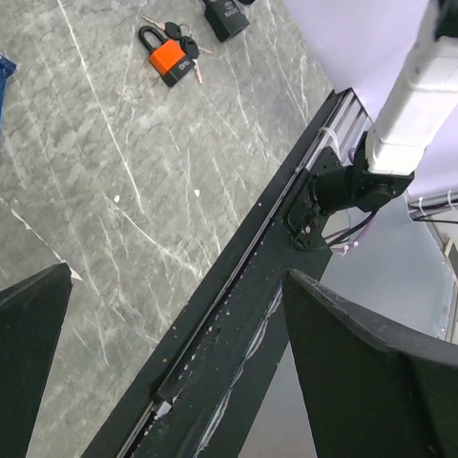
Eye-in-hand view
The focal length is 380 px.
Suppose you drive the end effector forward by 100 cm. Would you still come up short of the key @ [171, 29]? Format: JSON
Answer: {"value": false}
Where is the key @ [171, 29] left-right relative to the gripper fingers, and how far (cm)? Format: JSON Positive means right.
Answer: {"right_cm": -2.4}
